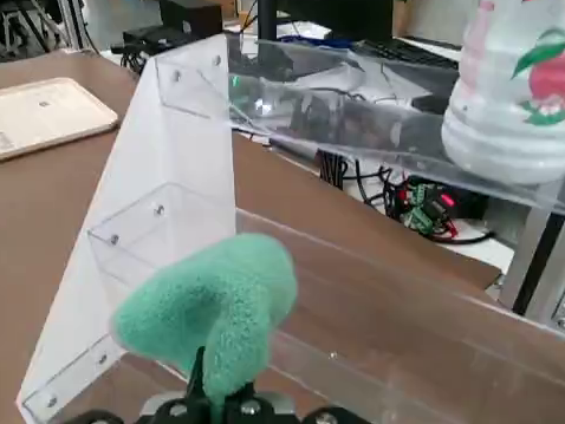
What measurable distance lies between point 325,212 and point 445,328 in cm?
19.6

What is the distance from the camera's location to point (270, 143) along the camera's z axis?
693 millimetres

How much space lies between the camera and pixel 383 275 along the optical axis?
0.45 meters

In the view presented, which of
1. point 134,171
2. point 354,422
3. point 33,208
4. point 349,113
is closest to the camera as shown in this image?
point 354,422

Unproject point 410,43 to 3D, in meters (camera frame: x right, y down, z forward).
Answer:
(0.319, -0.422, 1.157)

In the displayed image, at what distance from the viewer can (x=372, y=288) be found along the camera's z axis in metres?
0.43

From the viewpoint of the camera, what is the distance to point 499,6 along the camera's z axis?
7.48 inches

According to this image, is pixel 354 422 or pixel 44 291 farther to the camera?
pixel 44 291

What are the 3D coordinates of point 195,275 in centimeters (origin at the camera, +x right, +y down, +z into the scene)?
(-2.8, 2.0, 14.4)

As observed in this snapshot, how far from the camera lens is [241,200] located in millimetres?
557

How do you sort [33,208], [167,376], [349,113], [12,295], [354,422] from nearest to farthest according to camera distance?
[354,422]
[349,113]
[167,376]
[12,295]
[33,208]

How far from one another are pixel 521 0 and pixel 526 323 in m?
0.29

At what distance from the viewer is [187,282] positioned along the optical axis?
0.14 m

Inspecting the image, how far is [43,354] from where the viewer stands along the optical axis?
293mm

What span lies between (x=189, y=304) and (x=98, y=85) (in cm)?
89.4

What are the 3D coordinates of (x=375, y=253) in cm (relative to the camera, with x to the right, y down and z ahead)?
(9.4, 4.2, 47.5)

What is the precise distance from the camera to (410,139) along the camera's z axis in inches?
9.51

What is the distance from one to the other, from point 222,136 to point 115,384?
0.21 metres

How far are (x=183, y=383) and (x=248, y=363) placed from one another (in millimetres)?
245

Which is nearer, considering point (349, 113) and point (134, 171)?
point (349, 113)

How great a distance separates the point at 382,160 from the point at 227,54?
0.556ft

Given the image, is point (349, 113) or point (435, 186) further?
point (435, 186)

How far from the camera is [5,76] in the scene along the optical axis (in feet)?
3.21
